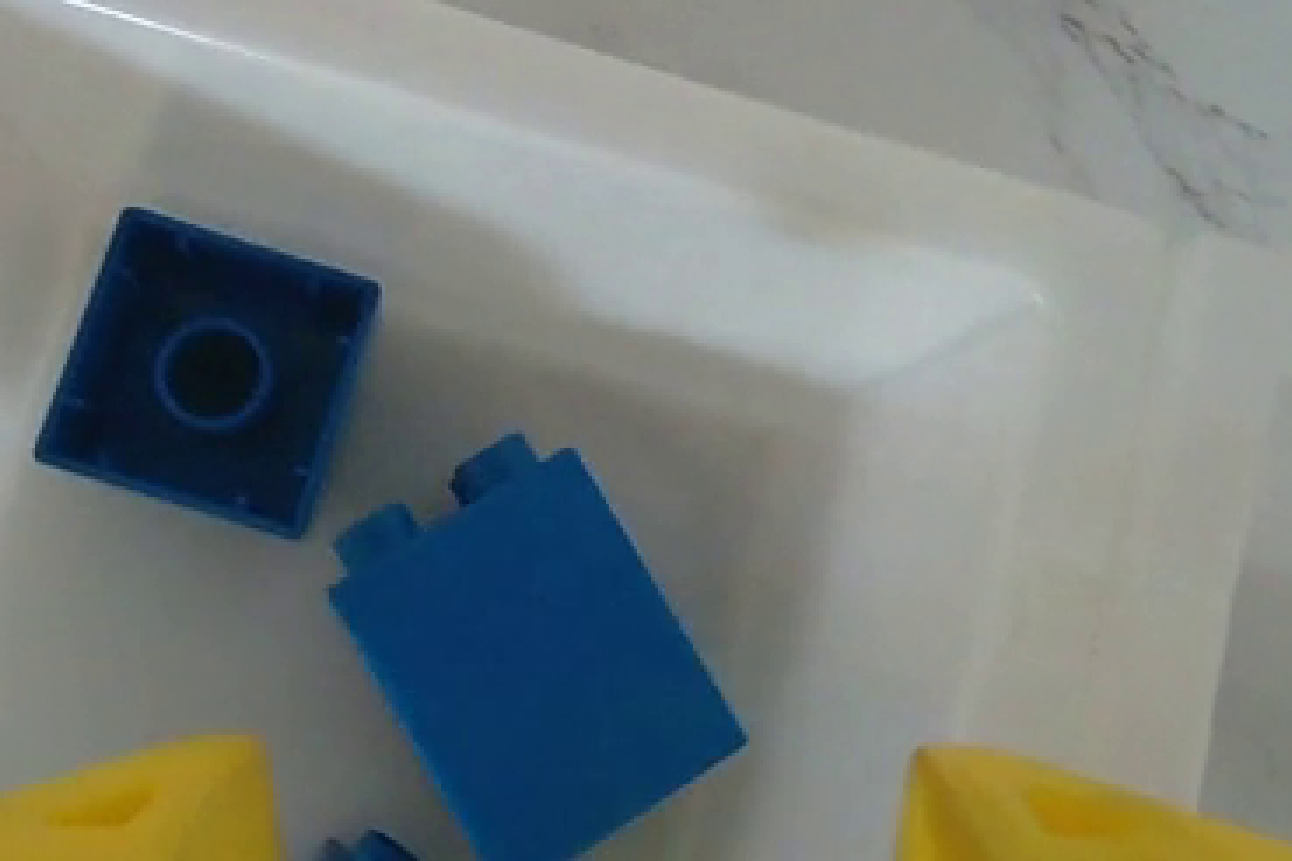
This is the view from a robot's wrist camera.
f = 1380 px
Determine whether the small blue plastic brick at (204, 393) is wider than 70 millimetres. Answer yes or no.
No.

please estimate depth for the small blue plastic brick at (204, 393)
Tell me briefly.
Depth: 164 millimetres.

